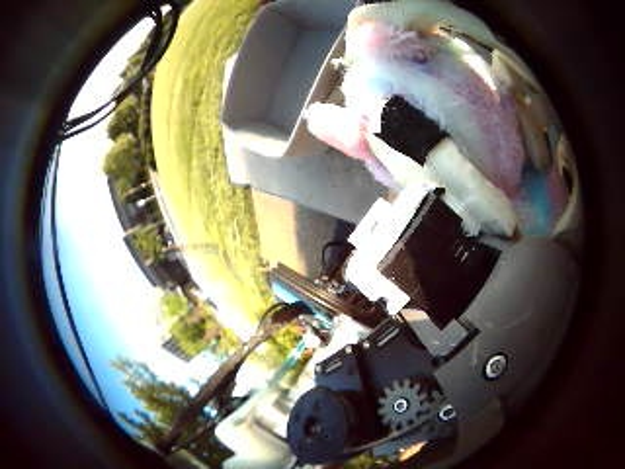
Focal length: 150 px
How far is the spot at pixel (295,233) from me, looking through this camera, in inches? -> 56.4 in
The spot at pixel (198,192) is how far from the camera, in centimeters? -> 251.2 cm
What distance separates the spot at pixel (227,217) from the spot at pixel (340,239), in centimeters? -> 202.4 cm
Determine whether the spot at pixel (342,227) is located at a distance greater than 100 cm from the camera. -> No
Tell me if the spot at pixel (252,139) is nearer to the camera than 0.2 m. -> No
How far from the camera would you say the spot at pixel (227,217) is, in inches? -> 83.3 in
